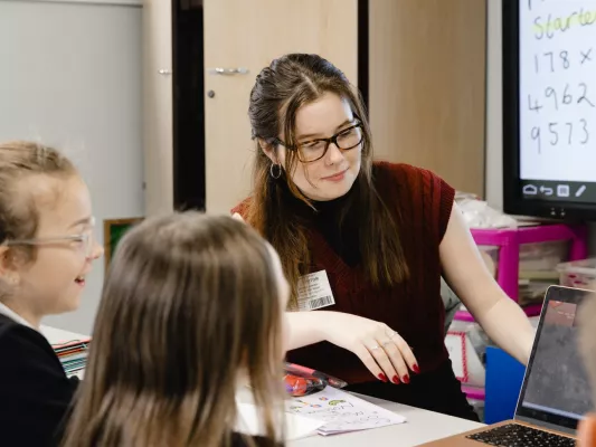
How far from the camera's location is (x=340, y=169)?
1908 mm

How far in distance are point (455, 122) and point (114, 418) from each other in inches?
84.4

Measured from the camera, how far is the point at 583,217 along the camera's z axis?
263cm

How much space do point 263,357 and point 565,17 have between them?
179cm

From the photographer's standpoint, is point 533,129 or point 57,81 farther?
point 57,81

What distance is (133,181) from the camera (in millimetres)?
3976

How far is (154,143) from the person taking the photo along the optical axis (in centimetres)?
376

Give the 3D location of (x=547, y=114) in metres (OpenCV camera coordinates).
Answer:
(0.68, -0.30, 2.68)

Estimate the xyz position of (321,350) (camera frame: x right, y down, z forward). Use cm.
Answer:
(5, 26, 198)

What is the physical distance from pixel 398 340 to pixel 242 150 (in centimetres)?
167

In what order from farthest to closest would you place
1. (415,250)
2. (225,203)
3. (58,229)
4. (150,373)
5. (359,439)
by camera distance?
(225,203)
(415,250)
(359,439)
(58,229)
(150,373)

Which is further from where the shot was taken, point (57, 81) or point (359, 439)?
point (57, 81)

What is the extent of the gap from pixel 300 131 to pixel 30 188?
2.31 ft

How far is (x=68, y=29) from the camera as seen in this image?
3.79 metres

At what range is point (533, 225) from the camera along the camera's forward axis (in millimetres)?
2749

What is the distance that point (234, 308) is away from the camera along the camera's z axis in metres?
1.07

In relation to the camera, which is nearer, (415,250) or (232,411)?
(232,411)

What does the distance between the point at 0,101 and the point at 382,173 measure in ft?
6.89

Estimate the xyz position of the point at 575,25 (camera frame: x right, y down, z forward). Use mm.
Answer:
(717, -514, 2564)

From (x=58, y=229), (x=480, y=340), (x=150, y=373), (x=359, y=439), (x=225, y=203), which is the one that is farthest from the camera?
(x=225, y=203)

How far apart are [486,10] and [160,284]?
222 centimetres

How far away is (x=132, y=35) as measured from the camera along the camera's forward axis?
3930mm

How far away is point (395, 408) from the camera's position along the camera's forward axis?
1.79 m
